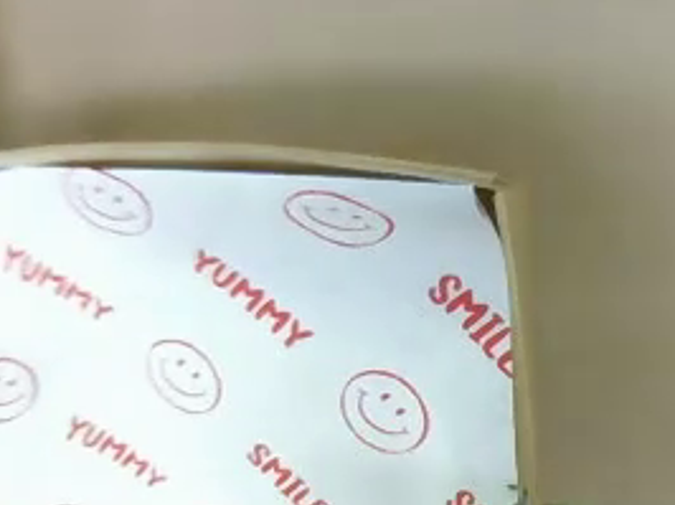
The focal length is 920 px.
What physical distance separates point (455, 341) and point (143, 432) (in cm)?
7.2

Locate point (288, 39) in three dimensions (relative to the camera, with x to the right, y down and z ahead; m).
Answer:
(-0.012, -0.049, 0.208)

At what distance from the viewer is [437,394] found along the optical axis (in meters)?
0.150

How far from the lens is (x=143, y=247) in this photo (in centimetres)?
16.0

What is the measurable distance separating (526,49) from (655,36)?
2.8 centimetres

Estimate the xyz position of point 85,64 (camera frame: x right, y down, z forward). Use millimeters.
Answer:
(-64, -47, 223)

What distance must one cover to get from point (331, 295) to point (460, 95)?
73 millimetres

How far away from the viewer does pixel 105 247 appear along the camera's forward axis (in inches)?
6.44

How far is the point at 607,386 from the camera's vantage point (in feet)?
0.703

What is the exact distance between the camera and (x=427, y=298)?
0.143 meters

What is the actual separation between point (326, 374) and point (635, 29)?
0.100 meters

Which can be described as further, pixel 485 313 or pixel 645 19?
pixel 645 19

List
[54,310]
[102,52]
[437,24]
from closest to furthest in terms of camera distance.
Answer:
[54,310] < [437,24] < [102,52]

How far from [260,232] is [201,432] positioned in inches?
1.86

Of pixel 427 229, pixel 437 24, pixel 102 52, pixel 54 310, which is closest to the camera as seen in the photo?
pixel 427 229

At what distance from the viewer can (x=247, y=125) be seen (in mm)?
217

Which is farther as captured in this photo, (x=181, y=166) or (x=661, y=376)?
(x=661, y=376)

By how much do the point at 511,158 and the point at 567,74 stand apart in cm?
2.3

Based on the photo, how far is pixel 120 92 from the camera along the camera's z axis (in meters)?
0.223

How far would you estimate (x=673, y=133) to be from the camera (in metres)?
0.192

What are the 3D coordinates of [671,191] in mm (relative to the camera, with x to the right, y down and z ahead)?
(74, -14, 196)

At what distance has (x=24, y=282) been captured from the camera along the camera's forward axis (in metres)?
0.176
